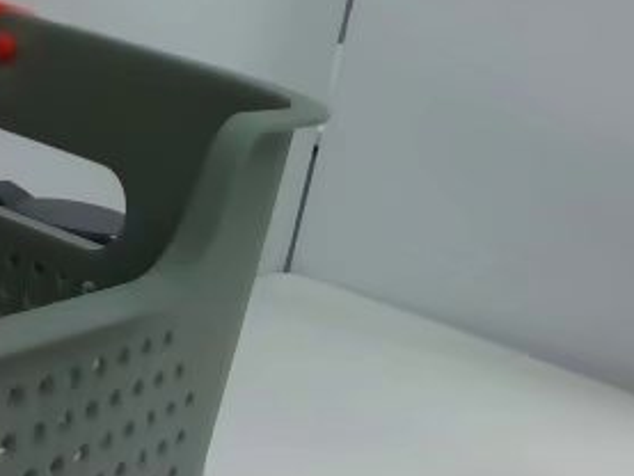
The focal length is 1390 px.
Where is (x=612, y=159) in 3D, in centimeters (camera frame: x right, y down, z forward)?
(18.3, -4.9, 88.4)

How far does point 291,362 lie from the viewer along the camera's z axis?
30.31 inches

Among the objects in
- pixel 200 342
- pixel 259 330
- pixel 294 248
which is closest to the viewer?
pixel 200 342

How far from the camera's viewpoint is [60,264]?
41.7cm

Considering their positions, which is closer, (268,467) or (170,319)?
(170,319)

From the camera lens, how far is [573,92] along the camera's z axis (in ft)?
2.904

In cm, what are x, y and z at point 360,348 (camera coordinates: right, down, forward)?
(2.6, 6.6, 83.0)

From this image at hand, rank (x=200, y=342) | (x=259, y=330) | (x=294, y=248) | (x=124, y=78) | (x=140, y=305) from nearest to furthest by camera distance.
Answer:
(x=140, y=305)
(x=200, y=342)
(x=124, y=78)
(x=259, y=330)
(x=294, y=248)

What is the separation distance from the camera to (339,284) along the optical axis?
956mm

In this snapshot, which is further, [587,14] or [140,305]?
[587,14]

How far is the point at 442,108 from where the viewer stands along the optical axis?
91.4cm

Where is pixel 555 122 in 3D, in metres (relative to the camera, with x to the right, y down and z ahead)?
(0.149, -0.073, 0.892)

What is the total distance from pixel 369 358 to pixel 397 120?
186 mm

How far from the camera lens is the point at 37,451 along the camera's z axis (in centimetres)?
27.5

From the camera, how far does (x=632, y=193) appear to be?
88.3 cm

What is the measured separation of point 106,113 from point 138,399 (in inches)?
4.72

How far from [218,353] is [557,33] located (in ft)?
1.917

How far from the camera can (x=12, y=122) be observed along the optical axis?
1.384 feet

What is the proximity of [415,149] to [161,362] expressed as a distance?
0.622m

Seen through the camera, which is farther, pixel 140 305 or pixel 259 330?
pixel 259 330

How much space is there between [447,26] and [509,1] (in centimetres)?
4.2

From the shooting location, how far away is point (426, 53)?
0.911 m

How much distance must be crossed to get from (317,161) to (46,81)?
0.539 meters
